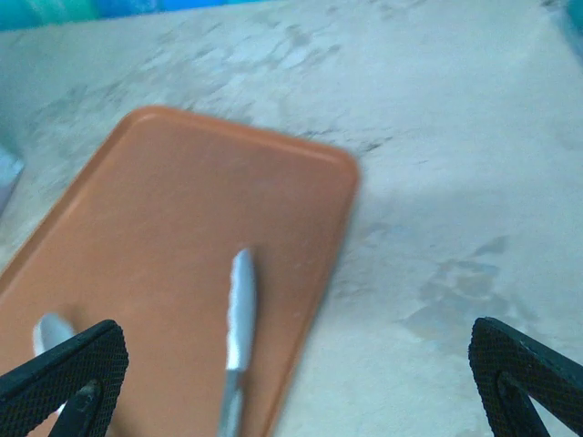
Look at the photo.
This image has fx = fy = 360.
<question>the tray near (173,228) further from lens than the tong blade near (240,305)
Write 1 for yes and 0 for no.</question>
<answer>1</answer>
